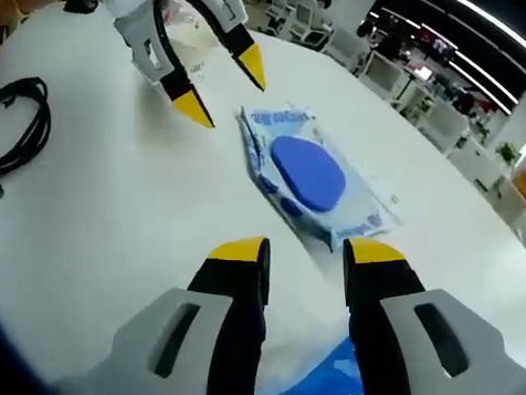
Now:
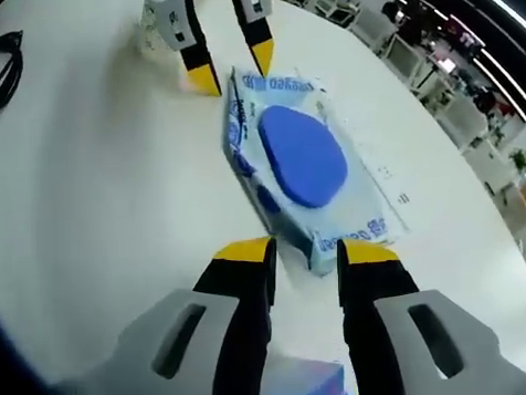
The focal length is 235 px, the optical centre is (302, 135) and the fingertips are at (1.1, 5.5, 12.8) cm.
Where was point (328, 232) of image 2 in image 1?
[338, 227]
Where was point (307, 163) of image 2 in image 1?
[314, 178]
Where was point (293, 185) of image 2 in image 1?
[306, 195]
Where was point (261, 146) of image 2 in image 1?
[275, 168]
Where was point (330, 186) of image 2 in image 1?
[334, 194]
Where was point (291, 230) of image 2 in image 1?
[313, 227]
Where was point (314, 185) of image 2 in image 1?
[322, 194]
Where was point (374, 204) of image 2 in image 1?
[370, 204]
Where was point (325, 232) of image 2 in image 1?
[336, 227]
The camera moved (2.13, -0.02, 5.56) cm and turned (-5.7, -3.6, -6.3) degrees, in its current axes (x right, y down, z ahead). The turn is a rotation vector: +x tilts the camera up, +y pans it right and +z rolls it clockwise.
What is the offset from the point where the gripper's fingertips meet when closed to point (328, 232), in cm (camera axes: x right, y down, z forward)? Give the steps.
Same point in image 1: (338, 227)
Lens distortion: small
With the camera's turn undone = (338, 227) rotated by (5.7, 3.6, 6.3) degrees = (343, 206)
Disparity in y = 206 - 232 = -26 px
Pixels from centre = 206 - 135 = 71 px
Depth = (focal length * move down - pixels from centre * move ahead) / disparity = (235 * (-0.02) - 71 * 5.56) / (-26) = (-4.7 - 394.76) / (-26) = -399.46 / (-26) = 15.4 cm
Right of the camera ~ 1.8 cm
Down from the camera ~ 6.8 cm
From the fingertips = (right, down, depth) - fingertips = (1.8, 6.8, 15.4) - (1.1, 5.5, 12.8) = (0.7, 1.3, 2.6) cm
Is that point where the fingertips would close? no
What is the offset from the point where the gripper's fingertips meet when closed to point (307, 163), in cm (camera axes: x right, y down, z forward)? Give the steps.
Same point in image 1: (314, 178)
Lens distortion: small
With the camera's turn undone = (314, 178) rotated by (5.7, 3.6, 6.3) degrees = (325, 156)
Disparity in x = 325 - 307 = 18 px
Pixels from centre = 325 - 302 = 23 px
Depth = (focal length * move right - pixels from centre * move ahead) / disparity = (235 * 2.13 - 23 * 5.56) / 18 = (500.55 - 127.88) / 18 = 372.67 / 18 = 20.7 cm
Right of the camera = (x - centre x) * depth / focal length = (307 - 302) * 20.7 / 235 = 0.4 cm
Down from the camera = (y - centre y) * depth / focal length = (163 - 135) * 20.7 / 235 = 2.5 cm
From the fingertips = (right, down, depth) - fingertips = (0.4, 2.5, 20.7) - (1.1, 5.5, 12.8) = (-0.7, -3.0, 7.9) cm
Is that point where the fingertips would close? no
